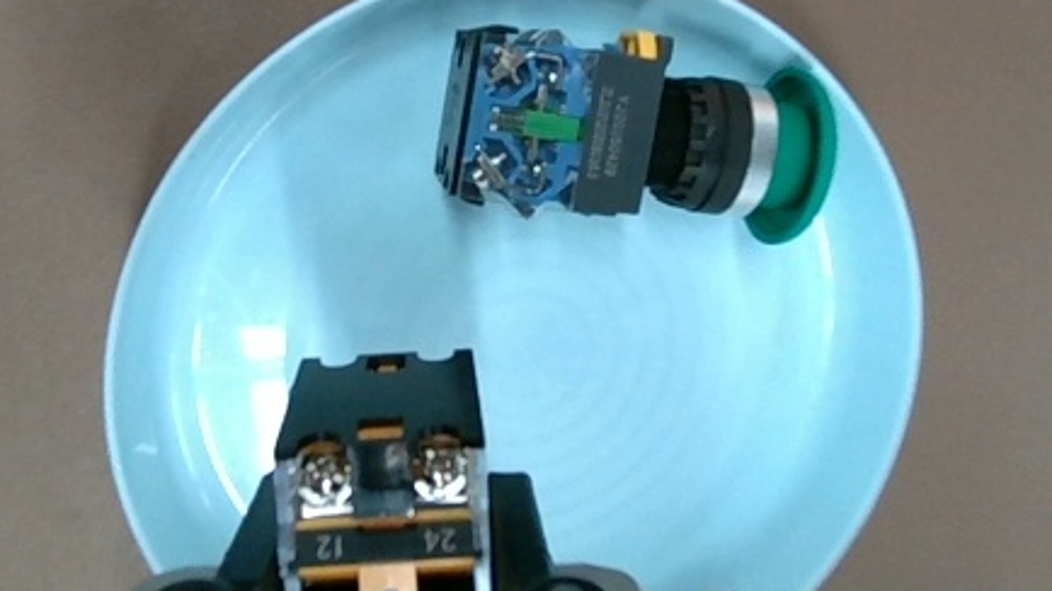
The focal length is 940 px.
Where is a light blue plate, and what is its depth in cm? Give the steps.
Location: (701, 388)
Edge pixels: (135, 238), (919, 320)
Apparent size = sqrt((919 - 135)**2 + (320 - 238)**2) = 788 px
Physical size ~ 17.8 cm
Depth = focal length * physical size / apparent size = 940 * 17.8 / 788 = 21.2 cm
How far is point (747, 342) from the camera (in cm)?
23.3
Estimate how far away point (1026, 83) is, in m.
0.235
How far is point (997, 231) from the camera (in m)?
0.242
